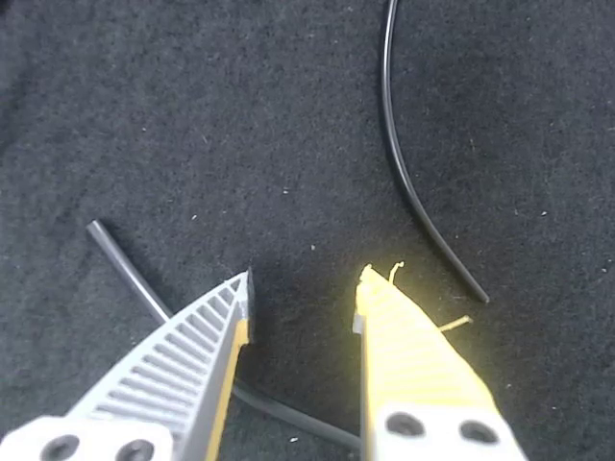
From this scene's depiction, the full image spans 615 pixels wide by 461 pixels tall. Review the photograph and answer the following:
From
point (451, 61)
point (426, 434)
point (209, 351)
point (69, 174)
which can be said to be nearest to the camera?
point (426, 434)

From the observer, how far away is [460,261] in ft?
0.473

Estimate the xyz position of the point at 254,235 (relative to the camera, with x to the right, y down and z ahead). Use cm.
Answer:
(-1.3, 0.3, 13.3)

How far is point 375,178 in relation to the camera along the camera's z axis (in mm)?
140

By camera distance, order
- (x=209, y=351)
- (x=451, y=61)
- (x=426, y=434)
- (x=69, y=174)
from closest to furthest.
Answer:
(x=426, y=434) → (x=209, y=351) → (x=69, y=174) → (x=451, y=61)

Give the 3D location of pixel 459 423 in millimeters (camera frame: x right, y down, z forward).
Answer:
(26, 32, 71)

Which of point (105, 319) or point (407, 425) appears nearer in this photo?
point (407, 425)

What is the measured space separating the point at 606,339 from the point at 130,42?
185 mm

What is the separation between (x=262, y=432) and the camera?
13.2 centimetres

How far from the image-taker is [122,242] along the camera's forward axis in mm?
127

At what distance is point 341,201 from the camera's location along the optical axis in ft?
0.453

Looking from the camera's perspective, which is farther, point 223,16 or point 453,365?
point 223,16

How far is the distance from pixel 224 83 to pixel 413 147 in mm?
64

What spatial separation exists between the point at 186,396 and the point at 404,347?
45mm

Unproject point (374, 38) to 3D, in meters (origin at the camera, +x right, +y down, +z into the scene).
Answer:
(0.025, -0.060, 0.142)

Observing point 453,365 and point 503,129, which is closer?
point 453,365

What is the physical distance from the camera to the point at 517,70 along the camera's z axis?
0.495 feet

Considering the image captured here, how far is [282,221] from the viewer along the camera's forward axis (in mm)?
135

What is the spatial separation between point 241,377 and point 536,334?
100mm

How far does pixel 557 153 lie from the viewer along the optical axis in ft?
0.501

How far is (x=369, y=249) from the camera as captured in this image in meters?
0.139

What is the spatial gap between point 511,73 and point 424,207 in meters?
0.057

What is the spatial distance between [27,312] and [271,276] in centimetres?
6.9
